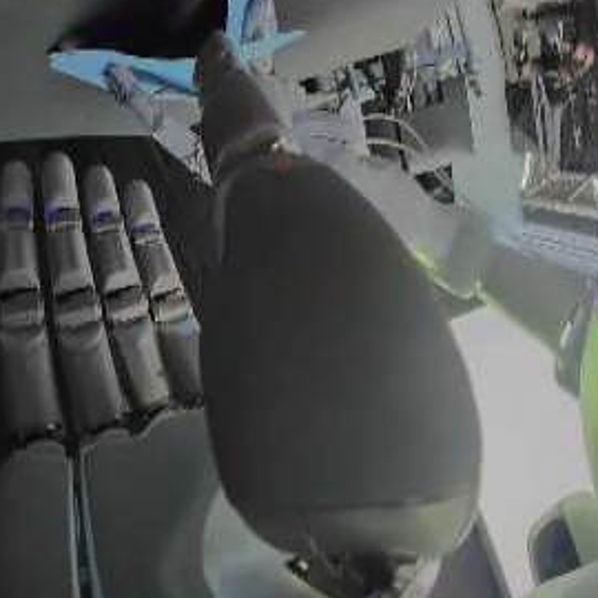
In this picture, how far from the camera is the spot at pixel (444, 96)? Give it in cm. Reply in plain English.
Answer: The z-distance from the camera to the spot at pixel (444, 96) is 124.4 cm.
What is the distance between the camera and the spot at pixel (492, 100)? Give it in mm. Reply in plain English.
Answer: The range from the camera to the spot at pixel (492, 100) is 2301 mm.
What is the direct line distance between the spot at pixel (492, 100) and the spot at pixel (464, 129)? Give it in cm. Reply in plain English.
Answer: Taking depth into account, the spot at pixel (492, 100) and the spot at pixel (464, 129) are 167.6 cm apart.
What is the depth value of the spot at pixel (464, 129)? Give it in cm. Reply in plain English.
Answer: The spot at pixel (464, 129) lies at roughly 126.6 cm from the camera.
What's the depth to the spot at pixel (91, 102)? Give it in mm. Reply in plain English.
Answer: The spot at pixel (91, 102) sits 234 mm from the camera.
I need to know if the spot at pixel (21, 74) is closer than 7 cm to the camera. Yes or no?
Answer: No.
